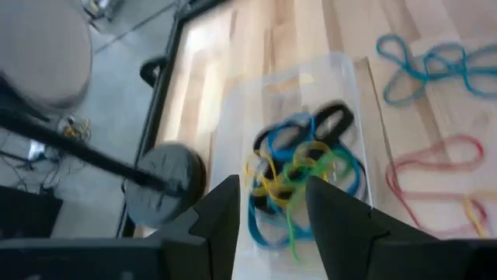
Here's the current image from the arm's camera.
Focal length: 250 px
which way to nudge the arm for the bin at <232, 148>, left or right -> Left
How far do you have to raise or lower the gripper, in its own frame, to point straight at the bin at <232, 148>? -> Down: 7 centimeters
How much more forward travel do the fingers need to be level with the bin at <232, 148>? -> 23 centimeters
